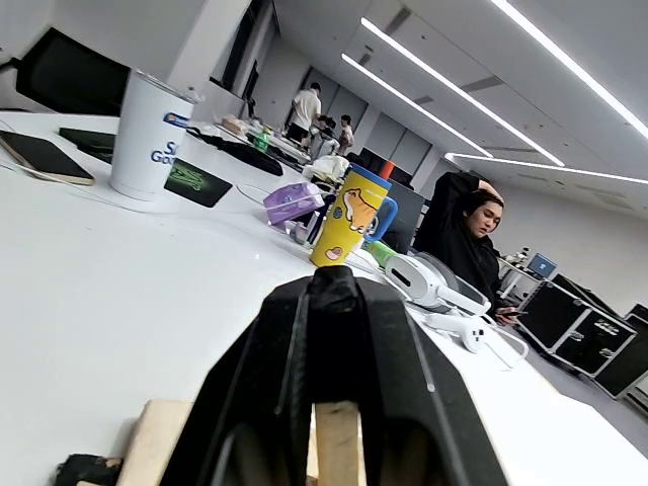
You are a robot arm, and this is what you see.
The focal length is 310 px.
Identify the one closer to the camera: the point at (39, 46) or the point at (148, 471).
The point at (148, 471).
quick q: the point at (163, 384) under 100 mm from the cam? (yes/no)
No.
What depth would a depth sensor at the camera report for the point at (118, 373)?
215 mm.
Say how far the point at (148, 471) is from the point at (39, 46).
1868 mm.
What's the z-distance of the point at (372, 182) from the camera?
544 mm.
